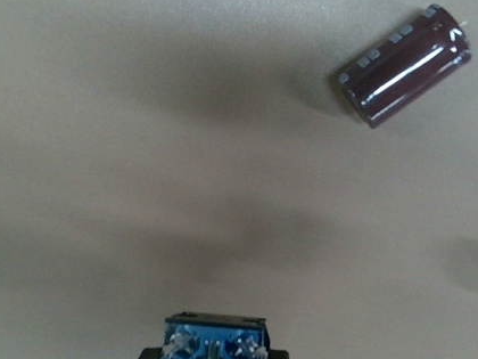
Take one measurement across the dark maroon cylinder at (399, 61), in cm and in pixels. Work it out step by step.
Actual size ≈ 2.9 cm
Edges: (383, 39), (422, 92)
Size in pixels = sqrt((422 - 383)^2 + (92 - 39)^2) = 66 px
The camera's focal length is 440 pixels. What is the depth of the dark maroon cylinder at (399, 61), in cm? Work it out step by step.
Distance from the camera = focal length * actual size / size in pixels = 440 * 2.9 / 66 = 19.3 cm
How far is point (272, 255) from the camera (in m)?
0.257
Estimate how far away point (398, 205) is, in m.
0.242
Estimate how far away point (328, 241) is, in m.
0.252
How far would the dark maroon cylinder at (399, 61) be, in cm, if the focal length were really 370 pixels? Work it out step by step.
Distance from the camera = focal length * actual size / size in pixels = 370 * 2.9 / 66 = 16.3 cm
